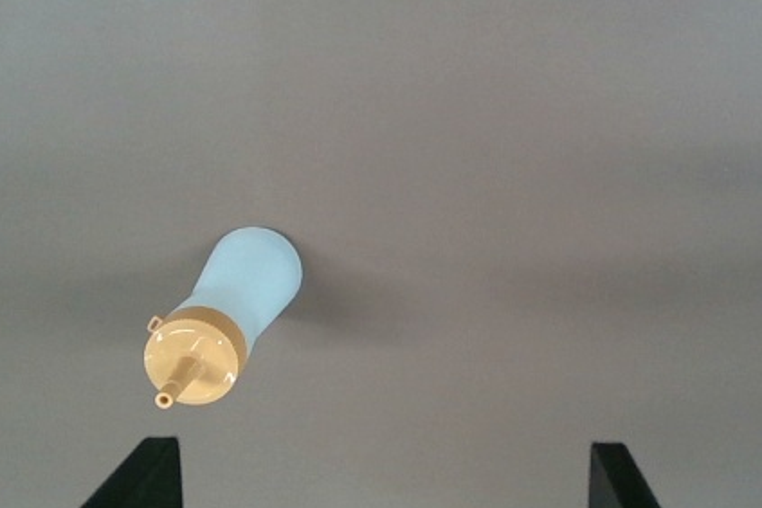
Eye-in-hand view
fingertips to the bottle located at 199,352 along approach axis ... 217 mm
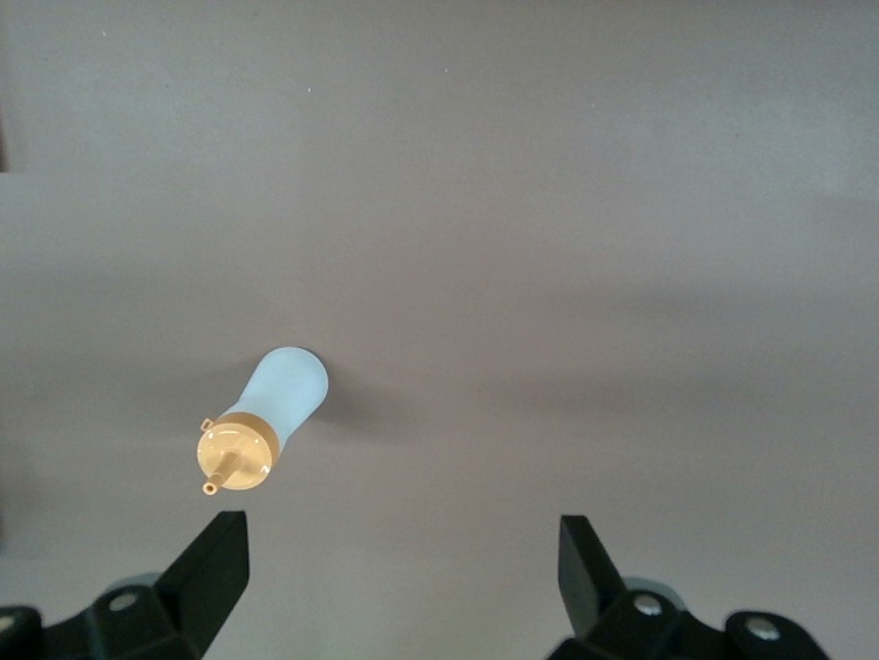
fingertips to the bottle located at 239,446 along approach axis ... 201 mm
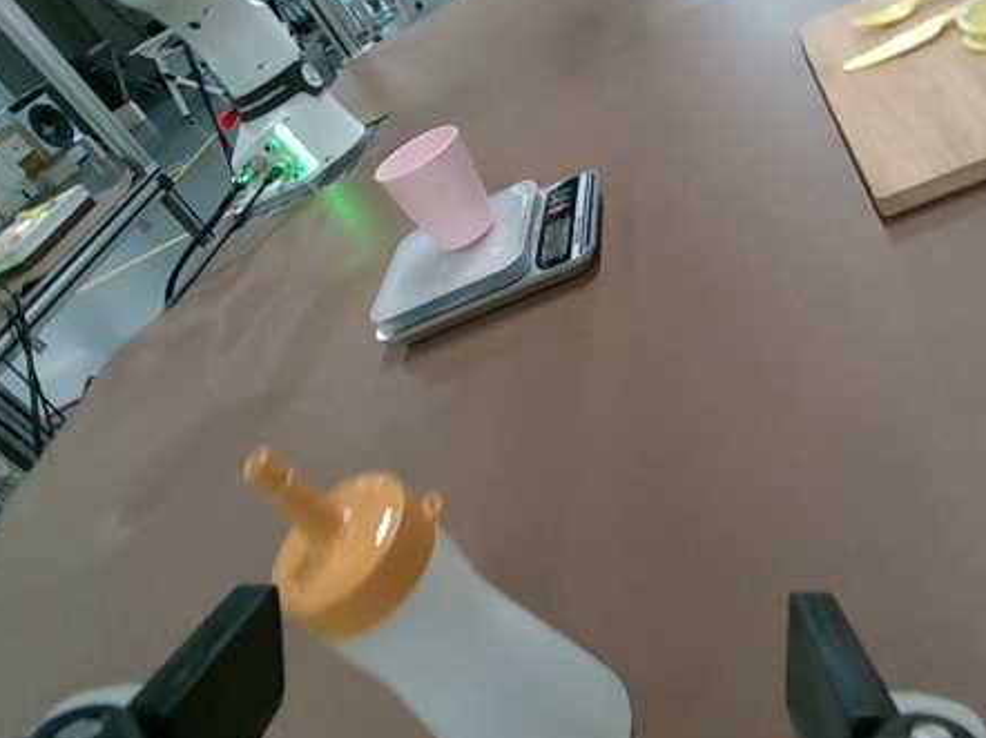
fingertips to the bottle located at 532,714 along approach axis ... 146 mm
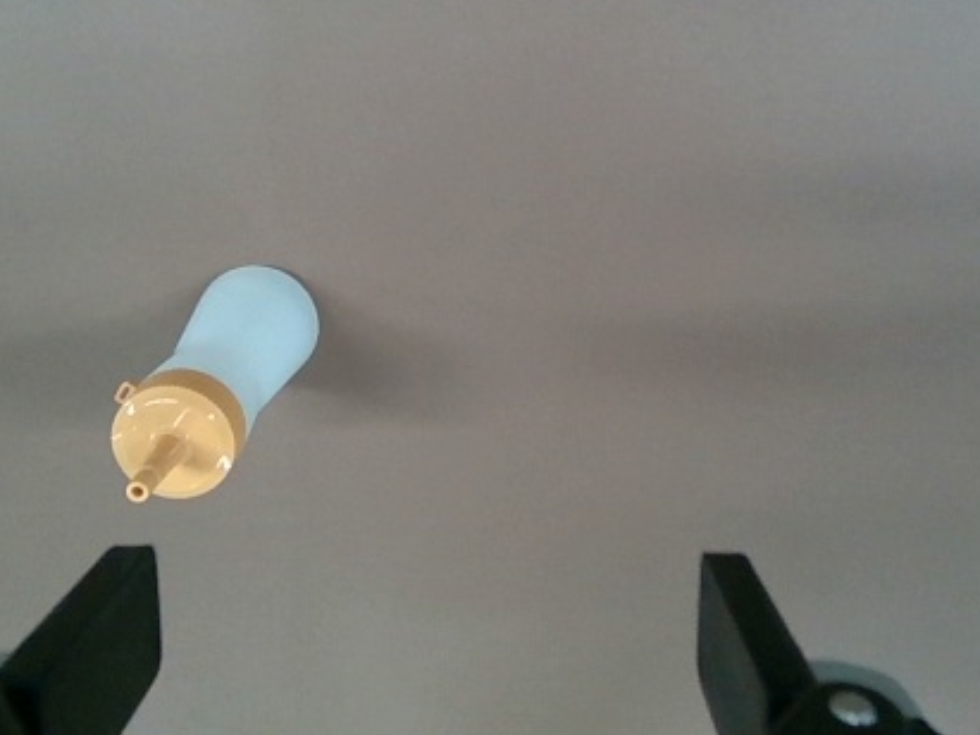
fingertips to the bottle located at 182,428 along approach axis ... 219 mm
